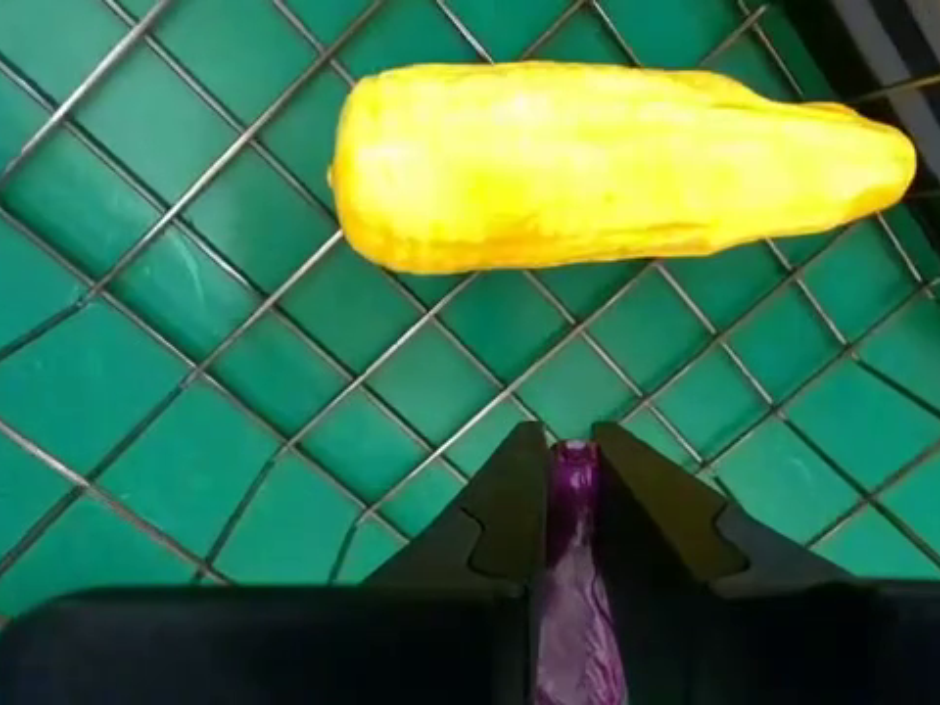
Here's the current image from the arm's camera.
Ignore everything else; how wide is the corn at 537,163, in centimetres?
3.6
Sanity check: how long is the corn at 537,163 really, in centimetres?
12.2
How much distance separates the camera from the corn at 537,163, in centimetres?
11.6
